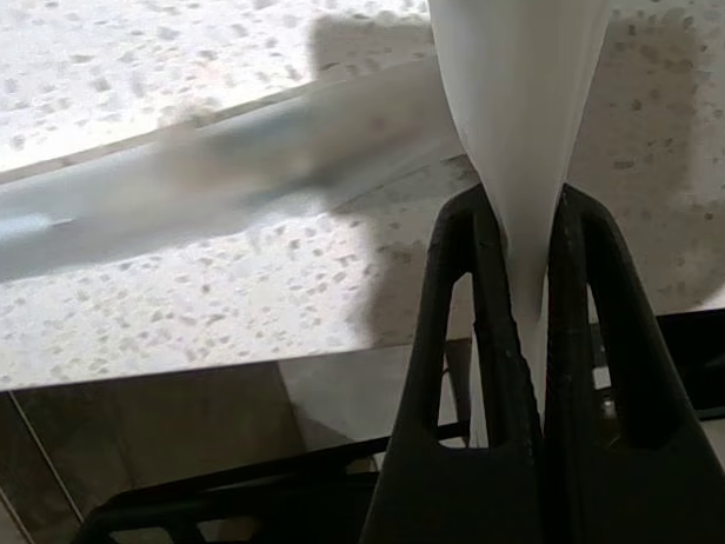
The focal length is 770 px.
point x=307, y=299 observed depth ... 24 cm
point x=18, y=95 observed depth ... 22 cm
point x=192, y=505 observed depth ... 41 cm
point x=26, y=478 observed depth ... 73 cm
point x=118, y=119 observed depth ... 22 cm
